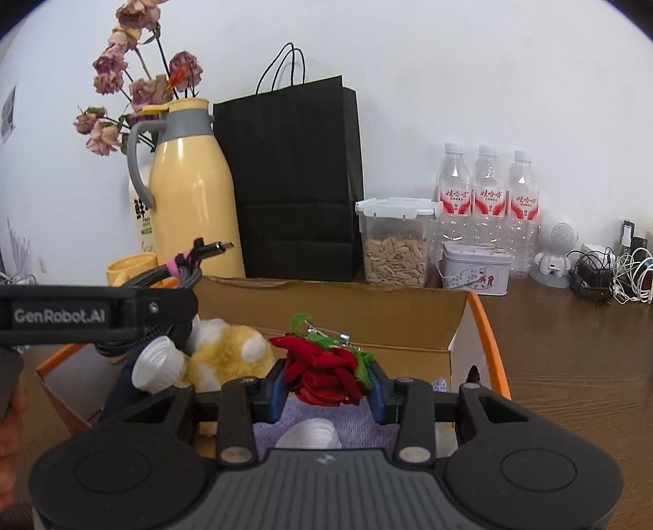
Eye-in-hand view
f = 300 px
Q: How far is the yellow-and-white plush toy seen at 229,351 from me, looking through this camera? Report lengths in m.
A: 0.220 meters
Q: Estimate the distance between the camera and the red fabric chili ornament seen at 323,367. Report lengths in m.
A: 0.125 meters
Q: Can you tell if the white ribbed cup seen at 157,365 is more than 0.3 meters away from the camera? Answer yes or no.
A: no
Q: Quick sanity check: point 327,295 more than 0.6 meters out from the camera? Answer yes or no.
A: no
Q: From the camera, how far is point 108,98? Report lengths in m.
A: 0.593 meters
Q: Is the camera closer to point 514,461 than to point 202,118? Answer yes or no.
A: yes
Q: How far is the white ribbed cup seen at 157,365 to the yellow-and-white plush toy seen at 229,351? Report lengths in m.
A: 0.061 meters
